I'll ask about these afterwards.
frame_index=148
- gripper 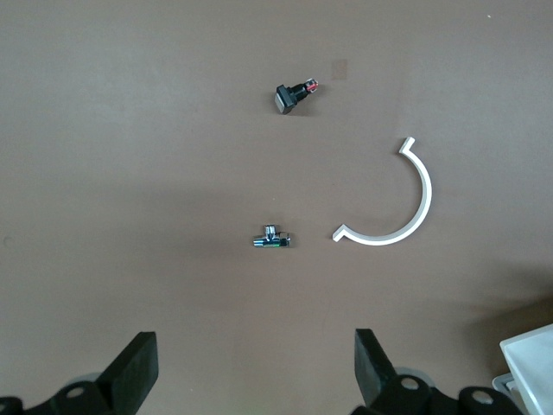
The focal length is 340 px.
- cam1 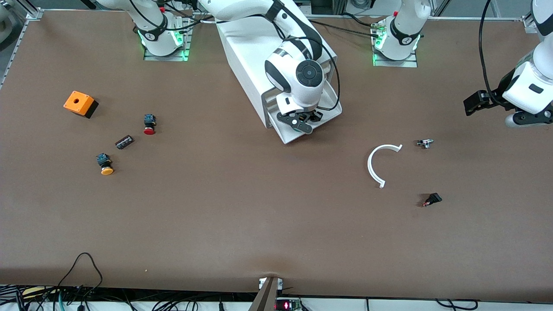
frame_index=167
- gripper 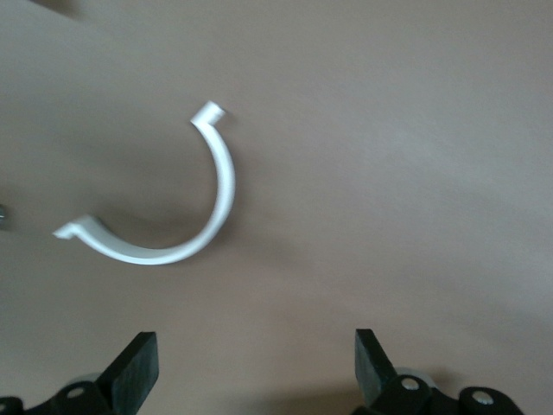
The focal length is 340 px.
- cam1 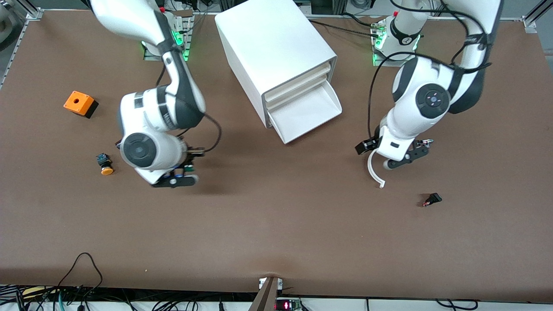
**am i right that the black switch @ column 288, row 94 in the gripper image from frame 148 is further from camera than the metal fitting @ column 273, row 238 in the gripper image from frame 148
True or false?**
False

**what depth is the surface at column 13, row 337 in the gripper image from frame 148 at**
About 26.7 inches

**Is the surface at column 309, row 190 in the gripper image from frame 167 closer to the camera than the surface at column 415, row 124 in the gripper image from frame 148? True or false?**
True

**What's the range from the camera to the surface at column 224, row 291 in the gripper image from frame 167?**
About 13.9 inches

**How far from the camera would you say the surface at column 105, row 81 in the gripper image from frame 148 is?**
About 21.8 inches

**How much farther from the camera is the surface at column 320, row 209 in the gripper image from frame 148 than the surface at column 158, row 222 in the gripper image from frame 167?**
8.3 inches

